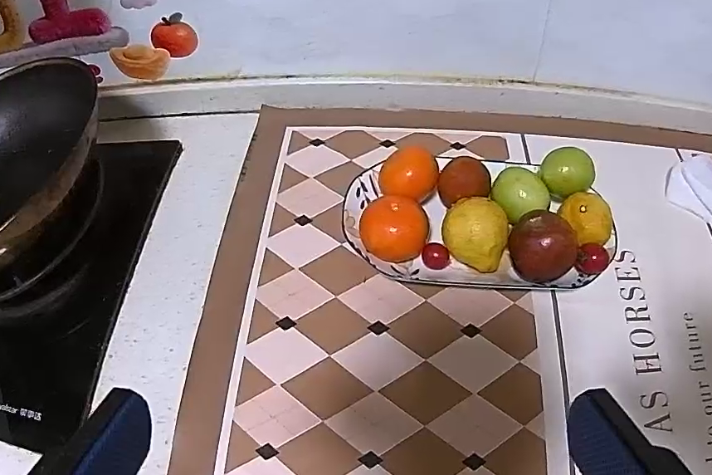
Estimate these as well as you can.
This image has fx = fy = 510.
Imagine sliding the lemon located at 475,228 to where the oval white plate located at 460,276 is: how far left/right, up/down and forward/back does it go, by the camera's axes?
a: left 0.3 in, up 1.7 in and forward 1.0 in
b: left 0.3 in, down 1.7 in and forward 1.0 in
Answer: b
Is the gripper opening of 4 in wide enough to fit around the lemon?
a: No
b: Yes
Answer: b
